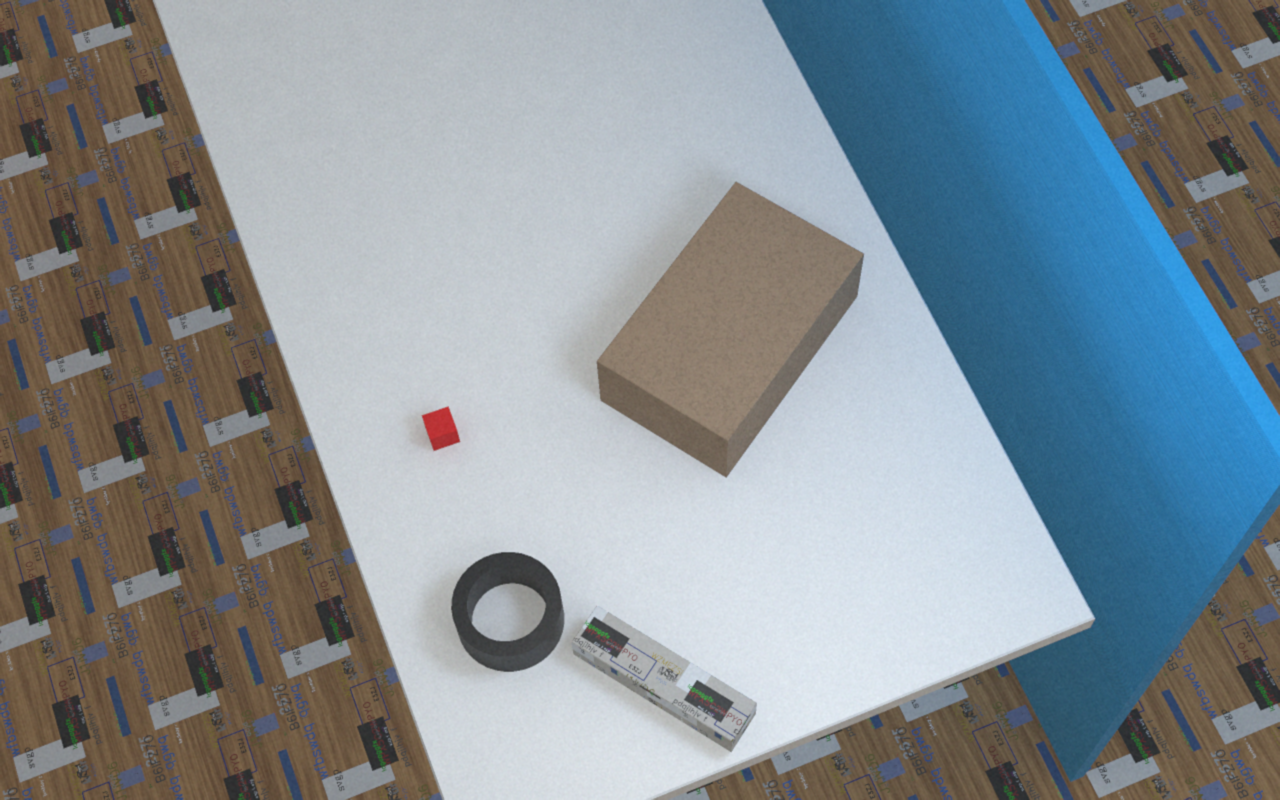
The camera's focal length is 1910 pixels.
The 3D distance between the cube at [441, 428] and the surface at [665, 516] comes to 0.8 feet.
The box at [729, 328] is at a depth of 6.3 feet.
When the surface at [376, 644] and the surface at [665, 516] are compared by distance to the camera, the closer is the surface at [665, 516].
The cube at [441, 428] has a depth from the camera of 6.4 feet.
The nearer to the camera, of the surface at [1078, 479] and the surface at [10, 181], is the surface at [1078, 479].
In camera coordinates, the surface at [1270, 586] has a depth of 8.8 feet.
